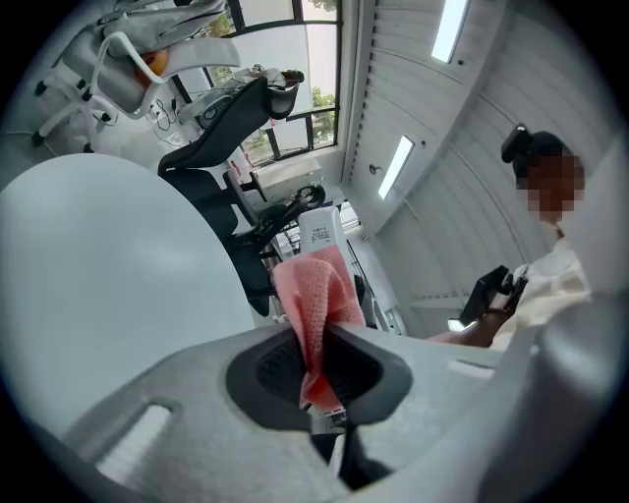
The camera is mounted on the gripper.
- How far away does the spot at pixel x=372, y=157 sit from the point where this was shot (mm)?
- 2804 millimeters
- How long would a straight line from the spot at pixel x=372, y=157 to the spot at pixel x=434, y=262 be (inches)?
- 97.3 inches
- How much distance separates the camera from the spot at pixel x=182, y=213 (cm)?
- 23.9 centimeters
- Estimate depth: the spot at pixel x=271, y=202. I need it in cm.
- 341.8 centimeters
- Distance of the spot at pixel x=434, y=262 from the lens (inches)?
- 87.9 inches
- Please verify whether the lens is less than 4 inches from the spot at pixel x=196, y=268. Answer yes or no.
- No
